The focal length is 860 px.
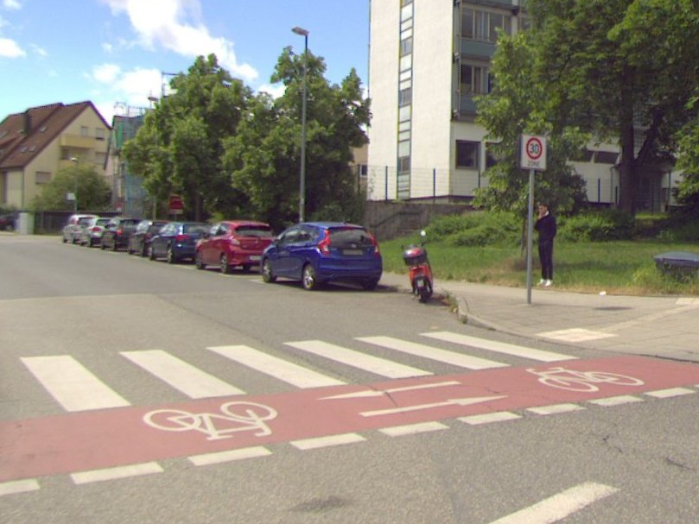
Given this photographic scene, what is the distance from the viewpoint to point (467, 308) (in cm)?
1396

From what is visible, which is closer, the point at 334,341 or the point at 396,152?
the point at 334,341

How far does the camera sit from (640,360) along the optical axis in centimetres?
931

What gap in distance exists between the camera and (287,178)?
4058cm

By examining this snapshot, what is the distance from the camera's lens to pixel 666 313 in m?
13.0

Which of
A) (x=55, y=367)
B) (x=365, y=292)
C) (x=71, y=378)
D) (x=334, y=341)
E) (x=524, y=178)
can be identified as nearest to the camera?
(x=71, y=378)

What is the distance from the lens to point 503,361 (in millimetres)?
9515

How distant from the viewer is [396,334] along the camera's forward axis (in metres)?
12.0

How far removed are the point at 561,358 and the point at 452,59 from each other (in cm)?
3849

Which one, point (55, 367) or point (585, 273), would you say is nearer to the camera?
point (55, 367)

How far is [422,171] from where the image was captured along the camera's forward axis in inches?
1955

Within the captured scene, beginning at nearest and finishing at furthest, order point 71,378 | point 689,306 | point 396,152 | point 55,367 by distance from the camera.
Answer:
point 71,378
point 55,367
point 689,306
point 396,152

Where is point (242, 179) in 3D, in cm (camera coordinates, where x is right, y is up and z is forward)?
(-472, 363, 4034)

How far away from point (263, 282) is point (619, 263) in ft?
27.8

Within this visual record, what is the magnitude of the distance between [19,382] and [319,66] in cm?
3592

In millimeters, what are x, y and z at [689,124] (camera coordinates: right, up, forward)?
(11222, 4359, 26865)

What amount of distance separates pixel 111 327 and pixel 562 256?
14.1 meters

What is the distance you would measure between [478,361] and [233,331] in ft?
13.4

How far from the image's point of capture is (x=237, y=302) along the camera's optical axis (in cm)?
1616

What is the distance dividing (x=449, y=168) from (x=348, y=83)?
8757 millimetres

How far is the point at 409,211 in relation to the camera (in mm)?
41460

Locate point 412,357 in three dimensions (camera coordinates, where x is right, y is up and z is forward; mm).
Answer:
(727, -1044, 9816)

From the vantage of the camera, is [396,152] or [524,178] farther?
[396,152]
